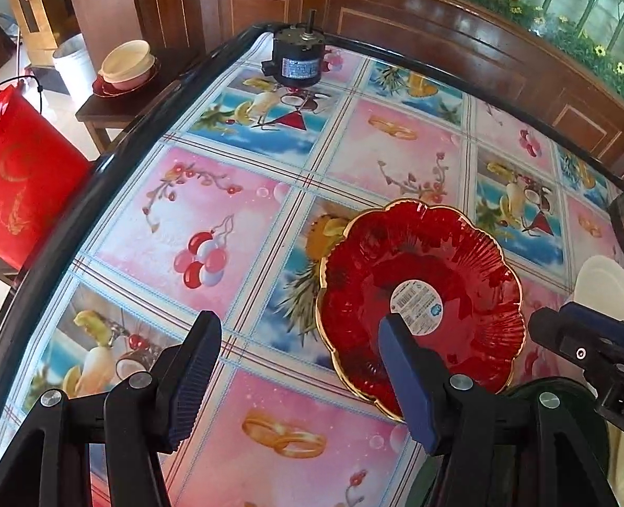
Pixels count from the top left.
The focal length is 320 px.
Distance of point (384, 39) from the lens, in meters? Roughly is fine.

0.89

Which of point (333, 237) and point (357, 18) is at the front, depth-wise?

point (333, 237)

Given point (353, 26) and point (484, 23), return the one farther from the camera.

point (353, 26)

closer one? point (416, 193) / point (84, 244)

point (84, 244)

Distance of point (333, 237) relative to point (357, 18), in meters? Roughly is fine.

0.97

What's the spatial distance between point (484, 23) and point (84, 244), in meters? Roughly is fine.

1.11

